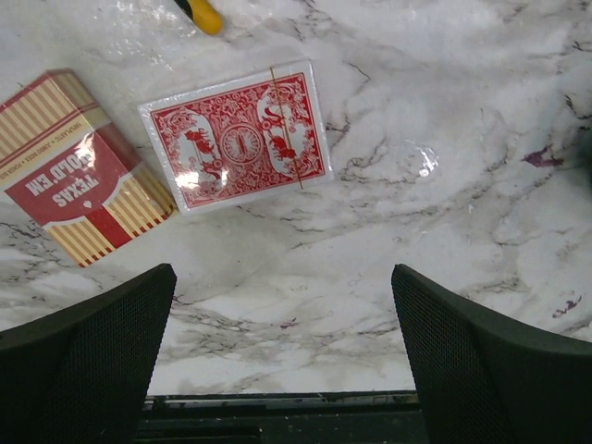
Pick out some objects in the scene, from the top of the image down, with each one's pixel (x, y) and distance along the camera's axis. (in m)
1. clear plastic bag: [129, 54]; 0.186 m
2. red playing card deck: [259, 135]; 0.190 m
3. striped card box: [63, 160]; 0.188 m
4. black object: [380, 417]; 0.332 m

